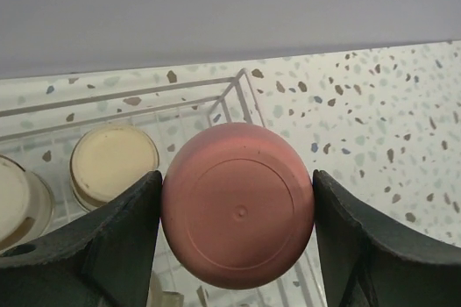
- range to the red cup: 12.0 cm
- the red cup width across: 5.5 cm
